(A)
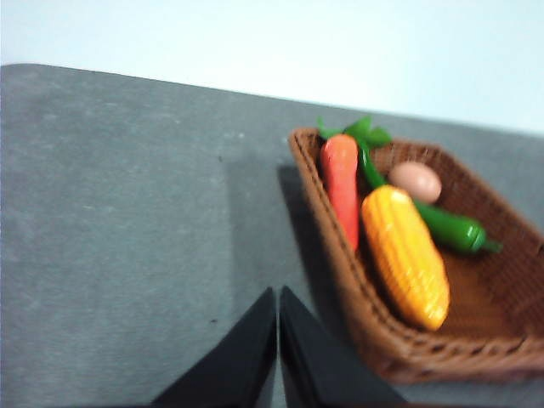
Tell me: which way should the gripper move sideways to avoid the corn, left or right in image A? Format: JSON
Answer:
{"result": "left"}
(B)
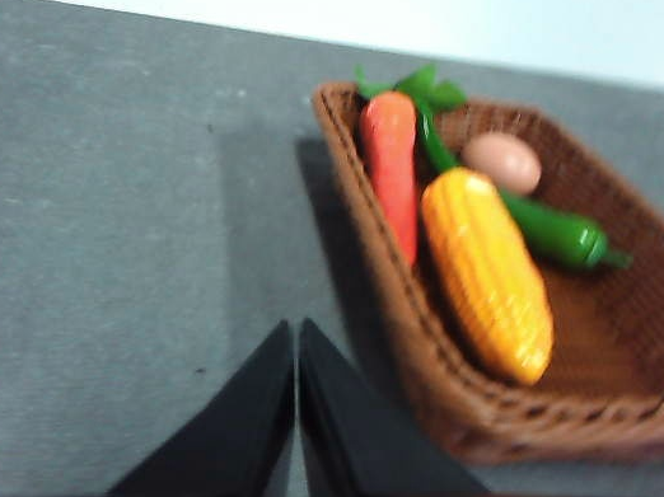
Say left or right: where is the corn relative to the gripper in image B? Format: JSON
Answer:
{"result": "right"}
